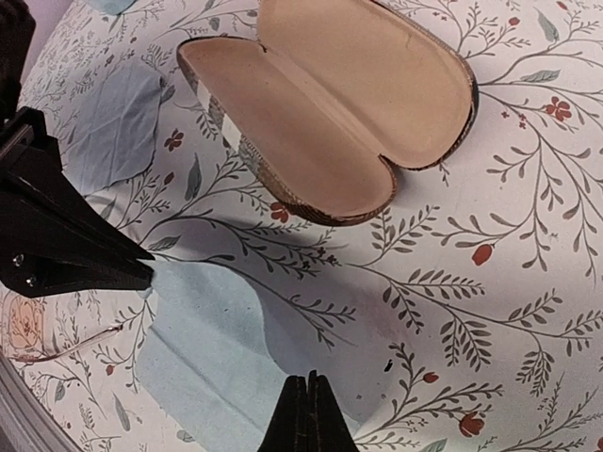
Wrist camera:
Operator: depth from camera for the surface at 534,274
Measure in millimeters. Digits only.
Robot: 119
Operator: Please report the distance between the lens and the surface at 481,156. Measure in millimeters. Digits only.
Robot: 139
Operator: How far does the camera sit from the surface at 141,215? Measure in millimeters. Digits only.
Robot: 207
